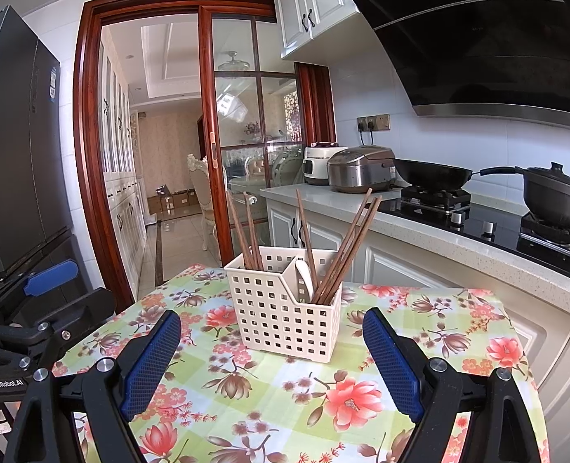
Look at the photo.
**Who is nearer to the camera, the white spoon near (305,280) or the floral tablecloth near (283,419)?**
floral tablecloth

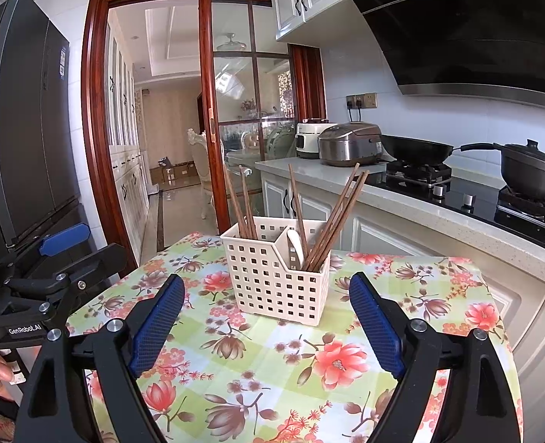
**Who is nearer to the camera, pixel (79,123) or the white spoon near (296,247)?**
white spoon near (296,247)

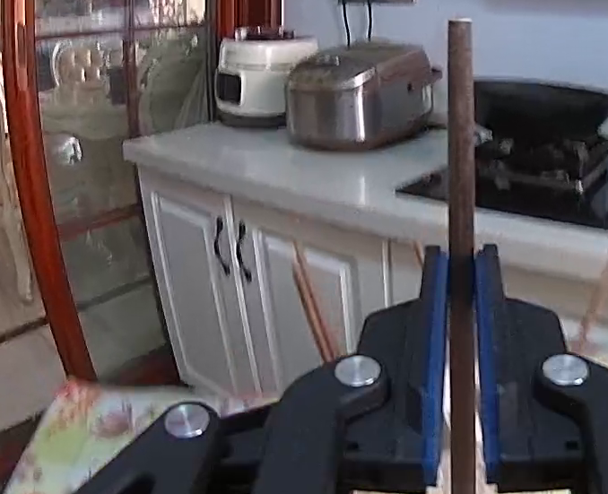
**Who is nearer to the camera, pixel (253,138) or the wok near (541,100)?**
wok near (541,100)

